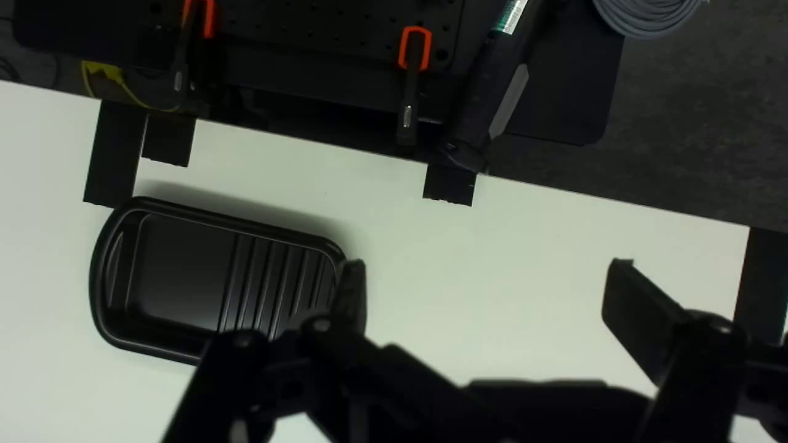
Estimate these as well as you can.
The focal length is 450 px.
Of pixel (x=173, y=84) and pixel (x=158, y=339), pixel (x=173, y=84) is higher.
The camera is four hundred fifty-nine millimetres above the tabletop.
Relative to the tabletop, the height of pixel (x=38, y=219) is zero millimetres.
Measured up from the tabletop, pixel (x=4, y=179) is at zero millimetres.
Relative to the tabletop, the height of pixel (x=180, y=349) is twenty-seven millimetres.
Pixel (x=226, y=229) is twenty-seven millimetres above the tabletop.
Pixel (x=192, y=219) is twenty-eight millimetres above the tabletop.
